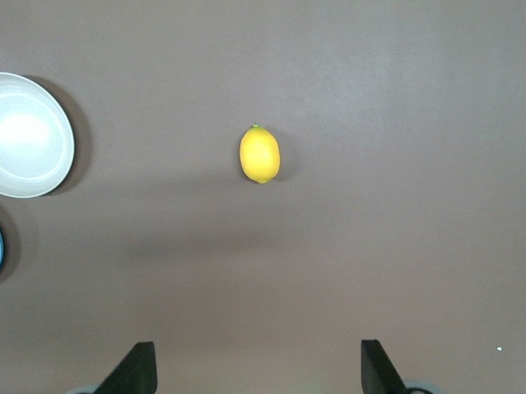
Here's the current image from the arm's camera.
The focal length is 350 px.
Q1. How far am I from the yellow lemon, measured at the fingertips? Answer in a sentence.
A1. The distance separating the yellow lemon from the fingertips is 40.1 cm.

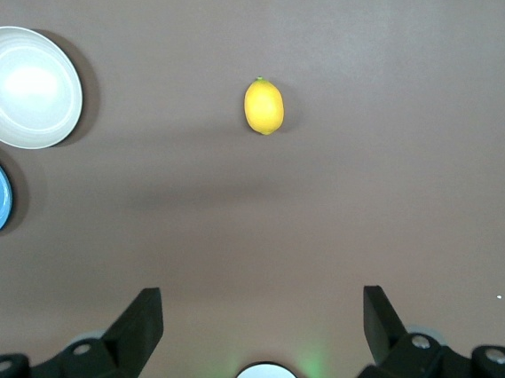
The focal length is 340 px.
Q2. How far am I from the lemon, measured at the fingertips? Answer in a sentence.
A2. The distance separating the lemon from the fingertips is 40.0 cm.

